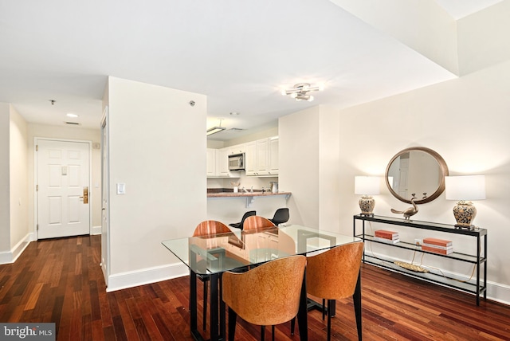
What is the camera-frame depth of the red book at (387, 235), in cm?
358.8
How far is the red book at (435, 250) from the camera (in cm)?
303.9
